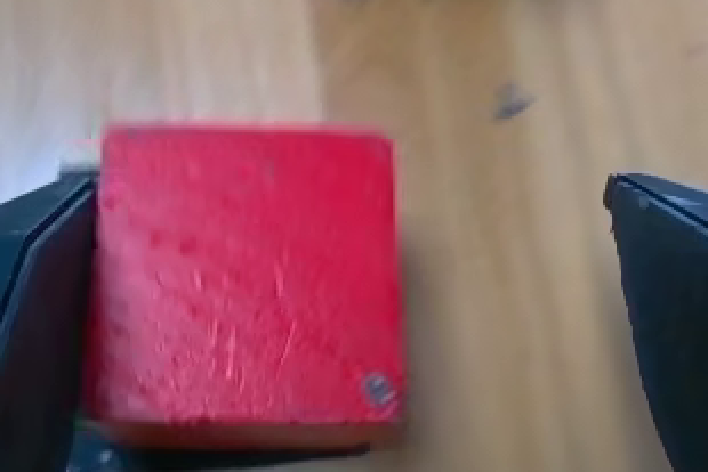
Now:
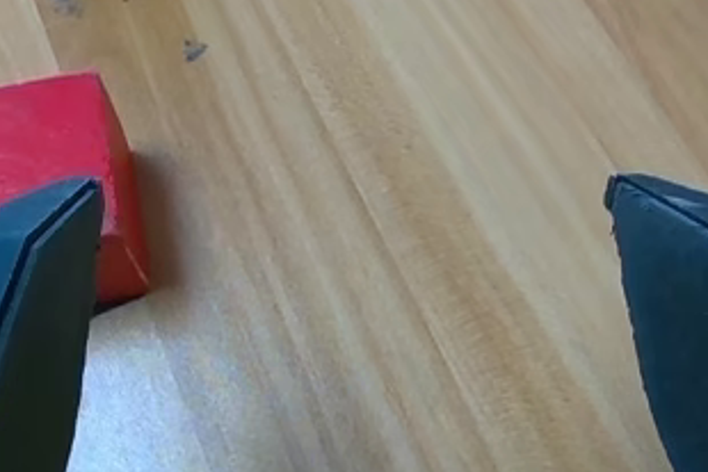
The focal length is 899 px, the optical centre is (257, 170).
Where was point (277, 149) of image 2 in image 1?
[599, 291]
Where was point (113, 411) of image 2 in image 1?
out of view
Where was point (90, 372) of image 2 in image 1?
out of view
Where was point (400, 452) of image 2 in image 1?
out of view
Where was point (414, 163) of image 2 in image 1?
out of view
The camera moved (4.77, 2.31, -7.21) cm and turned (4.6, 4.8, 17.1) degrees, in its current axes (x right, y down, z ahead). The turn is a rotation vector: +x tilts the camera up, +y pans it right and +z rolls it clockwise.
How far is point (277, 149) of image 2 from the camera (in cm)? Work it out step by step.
In image 1: (599, 291)
Lens distortion: small
Corrected for the turn = (599, 291) rotated by (-4.6, -4.8, -17.1) degrees = (549, 266)
Disparity in x = 549 - 277 = 272 px
Pixels from centre = 549 - 257 = 292 px
Depth = (focal length * move right - pixels from centre * move ahead) / disparity = (899 * 4.77 - 292 * (-7.21)) / 272 = (4288.23 - (-2105.32)) / 272 = 6393.55 / 272 = 23.5 cm
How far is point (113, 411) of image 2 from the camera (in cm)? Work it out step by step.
In image 1: out of view, so can't triangulate
Estimated depth: about 20.5 cm
